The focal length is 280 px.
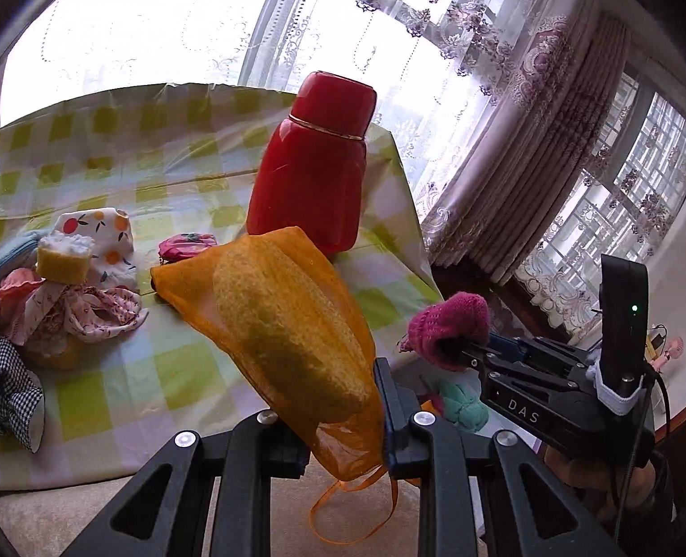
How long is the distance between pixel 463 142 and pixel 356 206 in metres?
1.13

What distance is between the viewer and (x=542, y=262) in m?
1.59

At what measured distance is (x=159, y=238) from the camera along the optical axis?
0.29m

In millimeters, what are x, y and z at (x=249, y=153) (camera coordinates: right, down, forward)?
(-184, -250, 486)

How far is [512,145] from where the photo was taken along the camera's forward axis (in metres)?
0.99

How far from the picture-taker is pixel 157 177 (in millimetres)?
386

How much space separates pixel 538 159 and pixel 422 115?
0.98m

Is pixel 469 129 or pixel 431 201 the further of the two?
pixel 431 201

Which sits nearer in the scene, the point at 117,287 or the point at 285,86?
the point at 117,287

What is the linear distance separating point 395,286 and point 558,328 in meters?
1.89

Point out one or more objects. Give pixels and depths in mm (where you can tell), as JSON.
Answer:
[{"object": "fruit-print cloth", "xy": [103, 235]}, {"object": "yellow sponge", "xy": [64, 256]}, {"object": "orange mesh bag", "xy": [286, 325]}, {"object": "pink knit", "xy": [451, 325], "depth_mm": 177}]

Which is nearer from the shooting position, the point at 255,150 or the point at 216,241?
the point at 216,241

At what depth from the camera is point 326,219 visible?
0.30 m

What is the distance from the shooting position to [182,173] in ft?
1.35

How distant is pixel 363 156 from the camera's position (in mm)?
294

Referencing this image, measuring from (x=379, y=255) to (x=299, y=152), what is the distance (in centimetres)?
20.7

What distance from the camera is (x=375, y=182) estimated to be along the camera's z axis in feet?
1.45

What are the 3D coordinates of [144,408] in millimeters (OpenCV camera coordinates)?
(-158, 101, 160)
